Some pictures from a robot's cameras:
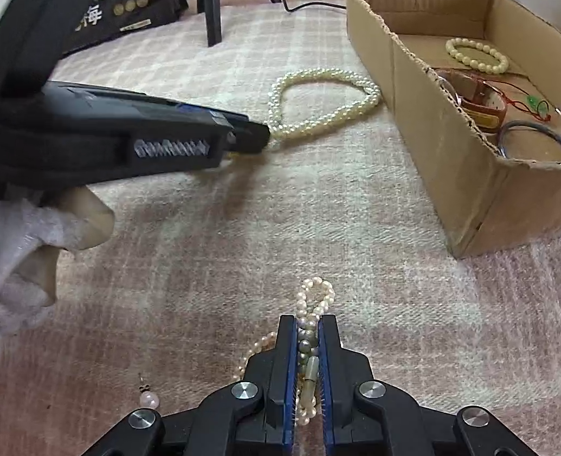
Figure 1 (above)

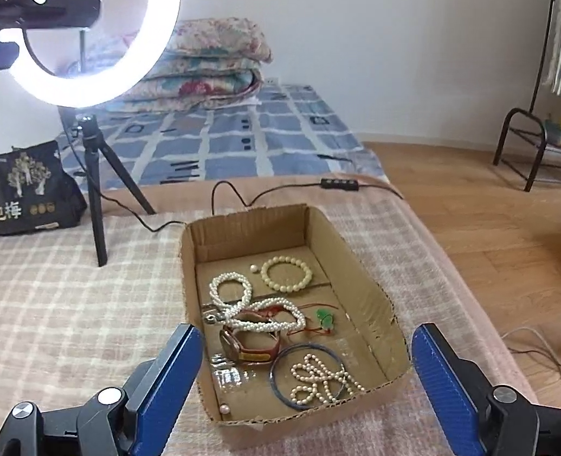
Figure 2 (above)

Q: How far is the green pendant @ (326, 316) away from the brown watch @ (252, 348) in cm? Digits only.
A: 8.5
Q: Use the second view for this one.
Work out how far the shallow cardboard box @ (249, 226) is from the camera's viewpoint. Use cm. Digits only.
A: 41.8
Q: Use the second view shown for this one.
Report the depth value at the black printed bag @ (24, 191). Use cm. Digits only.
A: 43.9
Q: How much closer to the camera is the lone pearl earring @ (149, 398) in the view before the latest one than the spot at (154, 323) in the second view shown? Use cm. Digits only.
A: 21.8
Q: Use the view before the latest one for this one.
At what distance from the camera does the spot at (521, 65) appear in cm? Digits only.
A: 22.4
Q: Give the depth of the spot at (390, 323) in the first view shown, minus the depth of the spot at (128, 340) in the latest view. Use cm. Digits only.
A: -18.8
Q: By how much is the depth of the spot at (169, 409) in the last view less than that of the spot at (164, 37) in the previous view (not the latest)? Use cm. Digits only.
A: 25.8
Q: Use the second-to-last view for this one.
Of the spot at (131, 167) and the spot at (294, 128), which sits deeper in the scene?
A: spot at (294, 128)
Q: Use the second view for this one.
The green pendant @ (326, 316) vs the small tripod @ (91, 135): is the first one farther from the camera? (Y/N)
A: N
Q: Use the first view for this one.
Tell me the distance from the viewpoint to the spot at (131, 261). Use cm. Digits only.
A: 16.2
